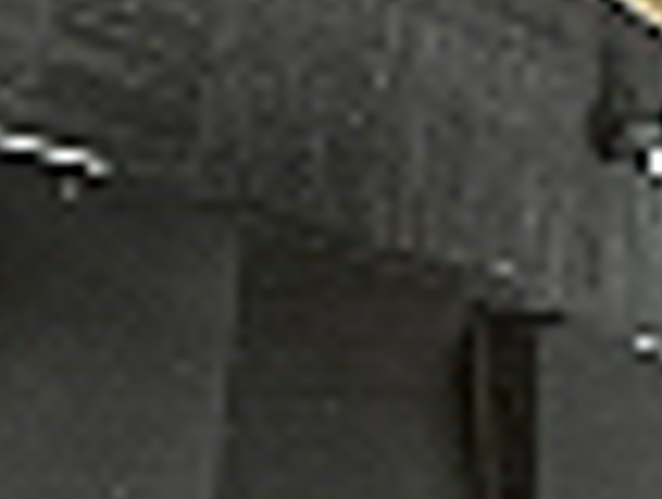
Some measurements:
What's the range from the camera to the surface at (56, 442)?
around 0.48 m
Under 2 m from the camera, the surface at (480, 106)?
yep
